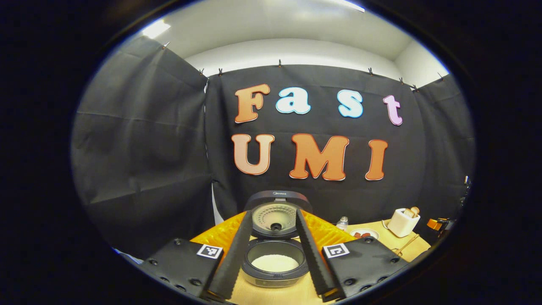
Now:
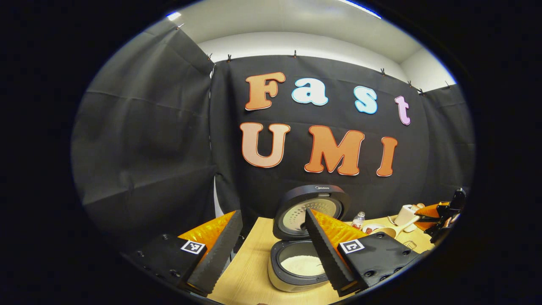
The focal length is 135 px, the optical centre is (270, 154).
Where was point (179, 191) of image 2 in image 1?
[178, 195]
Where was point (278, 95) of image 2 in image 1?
[263, 107]
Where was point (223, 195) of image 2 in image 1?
[220, 199]
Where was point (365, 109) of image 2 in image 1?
[349, 113]
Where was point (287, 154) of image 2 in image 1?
[273, 162]
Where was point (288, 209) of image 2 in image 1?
[253, 210]
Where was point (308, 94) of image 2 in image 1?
[291, 103]
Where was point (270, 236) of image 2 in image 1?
hidden
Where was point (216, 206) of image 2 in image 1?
[214, 209]
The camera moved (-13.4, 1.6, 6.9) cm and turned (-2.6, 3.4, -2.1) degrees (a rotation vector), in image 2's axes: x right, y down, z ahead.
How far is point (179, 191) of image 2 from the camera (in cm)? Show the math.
Match in image 1: (178, 195)
Lens distortion: too large to triangulate
Depth by eye ≈ 56.4 cm
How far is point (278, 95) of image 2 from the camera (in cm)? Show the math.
Match in image 1: (263, 107)
Lens distortion: too large to triangulate
Depth by eye ≈ 80.0 cm
